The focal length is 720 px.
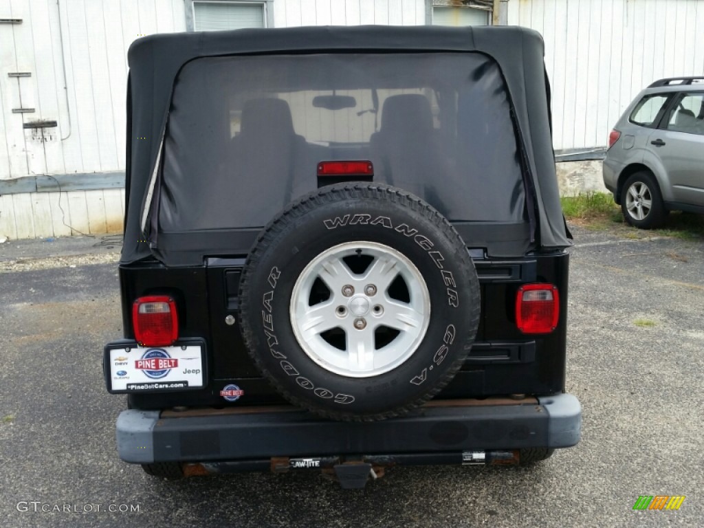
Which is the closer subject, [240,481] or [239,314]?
[239,314]

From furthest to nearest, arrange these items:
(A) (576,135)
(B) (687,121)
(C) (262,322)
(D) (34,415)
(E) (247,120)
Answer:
(A) (576,135)
(B) (687,121)
(D) (34,415)
(E) (247,120)
(C) (262,322)

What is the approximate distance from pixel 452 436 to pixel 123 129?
8233mm

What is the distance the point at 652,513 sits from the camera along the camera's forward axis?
3.18m

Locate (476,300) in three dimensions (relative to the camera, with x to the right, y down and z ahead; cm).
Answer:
(45, 13, 261)

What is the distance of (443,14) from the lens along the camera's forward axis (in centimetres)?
1101

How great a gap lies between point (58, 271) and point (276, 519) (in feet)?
19.2

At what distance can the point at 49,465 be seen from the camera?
373 cm

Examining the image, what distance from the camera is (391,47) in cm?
303

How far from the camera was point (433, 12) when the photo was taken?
1087 centimetres

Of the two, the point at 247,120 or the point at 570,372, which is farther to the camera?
the point at 570,372

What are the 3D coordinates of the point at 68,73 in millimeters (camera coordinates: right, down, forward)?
(-3695, -2486, 9406)

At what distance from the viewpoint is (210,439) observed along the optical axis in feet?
9.14

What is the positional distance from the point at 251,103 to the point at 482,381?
4.92 feet

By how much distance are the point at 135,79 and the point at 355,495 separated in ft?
6.91

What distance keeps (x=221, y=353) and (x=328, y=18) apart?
8.30 meters

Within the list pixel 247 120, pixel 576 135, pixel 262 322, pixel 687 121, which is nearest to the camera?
pixel 262 322

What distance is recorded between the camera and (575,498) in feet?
10.9

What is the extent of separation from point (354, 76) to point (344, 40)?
15 cm

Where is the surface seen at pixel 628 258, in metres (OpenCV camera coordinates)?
(3.13, -0.07, 8.16)

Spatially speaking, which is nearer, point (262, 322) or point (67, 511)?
point (262, 322)

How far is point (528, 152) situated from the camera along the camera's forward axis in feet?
9.87

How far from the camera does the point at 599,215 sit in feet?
35.0
